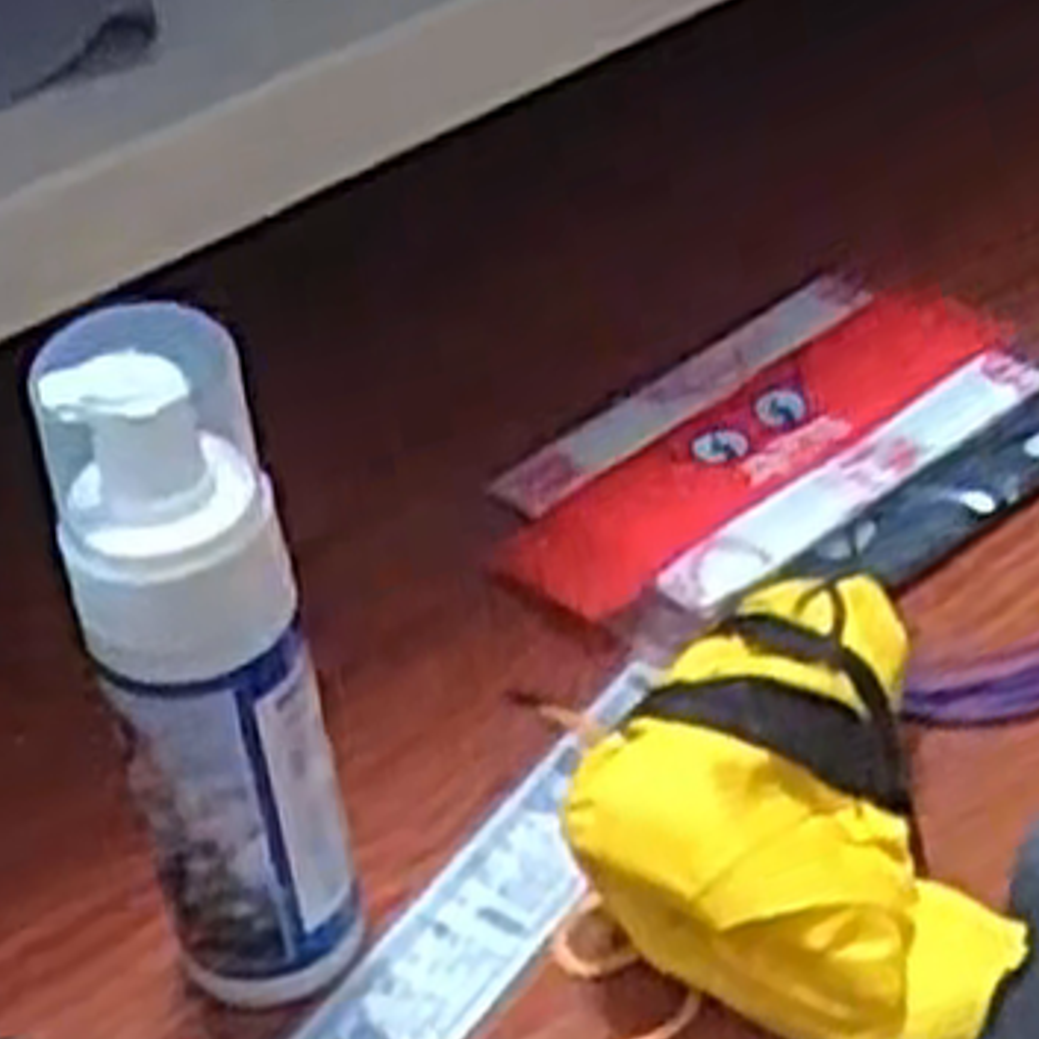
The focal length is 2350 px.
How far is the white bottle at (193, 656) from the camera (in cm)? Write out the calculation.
Opposite edges: (109, 305), (291, 1002)
Physical span ≈ 16.2 cm
Span in pixels = √((291 - 109)² + (1002 - 305)²) = 720 px
Depth = focal length × physical span / span in pixels = 2350 × 16.2 / 720 = 52.9 cm
